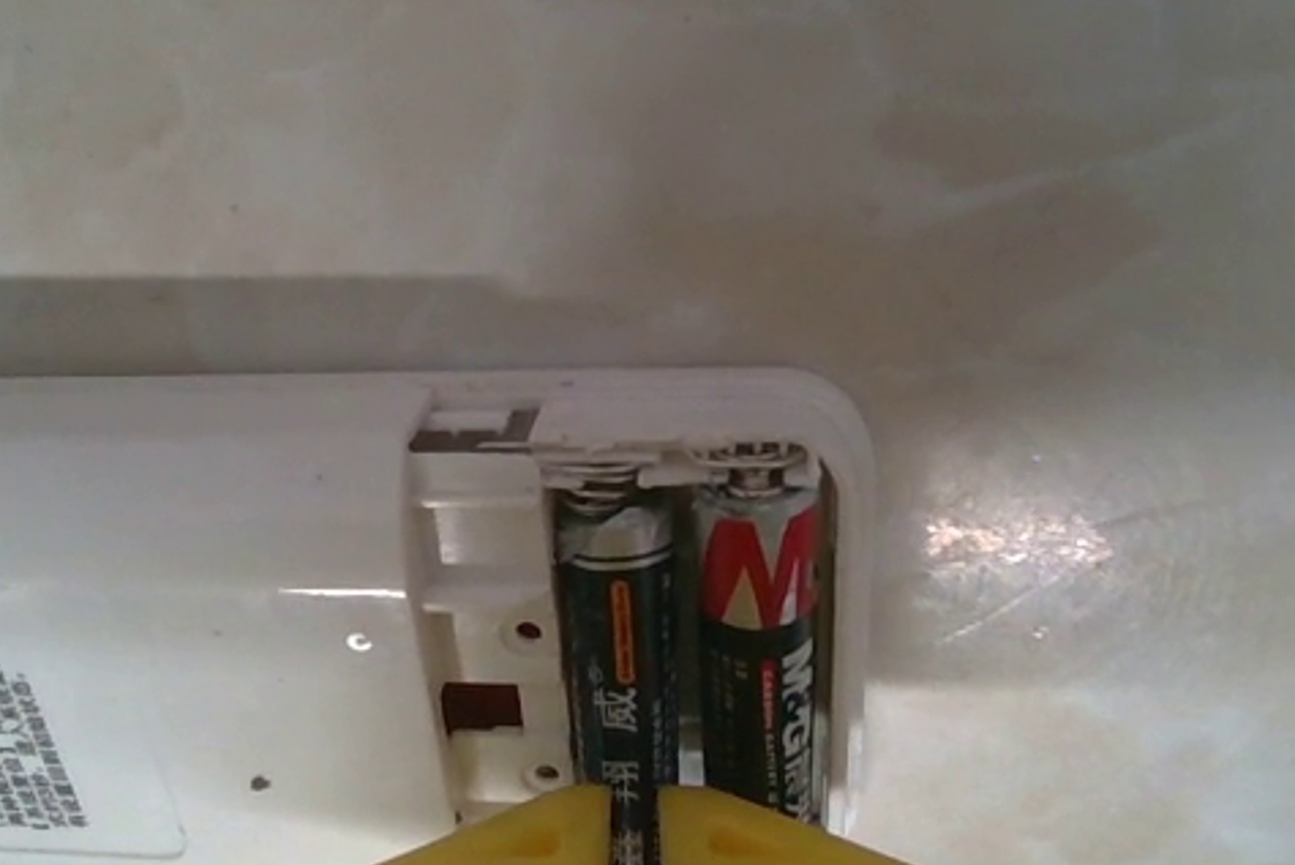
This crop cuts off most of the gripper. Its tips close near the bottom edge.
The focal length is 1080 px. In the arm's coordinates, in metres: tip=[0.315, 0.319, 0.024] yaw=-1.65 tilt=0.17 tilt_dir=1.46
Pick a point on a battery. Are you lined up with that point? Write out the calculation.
Battery: pixel (620, 667)
Going straight down, the gripper lands at: (660, 716)
Error right in the image ≈ -0.001 m
Error up in the image ≈ 0.017 m
Image right, in the arm's axes = (cos(yaw), sin(yaw)) = (cos(-1.65), sin(-1.65)) = (-0.079, -0.997)
Image up, in the arm's axes = (-sin(yaw), cos(yaw)) = (0.997, -0.079)
Move = error right × image right + error up × image up = -0.001 × (-0.079, -0.997) + 0.017 × (0.997, -0.079) = (0.017, 0.000) m
New position = tip + move = (0.315, 0.319) + (0.017, 0.000) = (0.332, 0.319) m
Length of the move = √(0.017² + 0.000²) = 0.017 m
Lined up (within 0.02 m)? 0.017 < 0.02, so yes
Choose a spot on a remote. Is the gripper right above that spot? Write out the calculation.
Remote: pixel (110, 615)
Going straight down, the gripper lands at: (660, 716)
Error right in the image ≈ -0.042 m
Error up in the image ≈ 0.021 m
Image right, in the arm's axes = (cos(yaw), sin(yaw)) = (cos(-1.65), sin(-1.65)) = (-0.079, -0.997)
Image up, in the arm's axes = (-sin(yaw), cos(yaw)) = (0.997, -0.079)
Move = error right × image right + error up × image up = -0.042 × (-0.079, -0.997) + 0.021 × (0.997, -0.079) = (0.024, 0.040) m
New position = tip + move = (0.315, 0.319) + (0.024, 0.040) = (0.339, 0.359) m
Length of the move = √(0.024² + 0.040²) = 0.047 m
Lined up (within 0.02 m)? 0.047 ≥ 0.02, so no
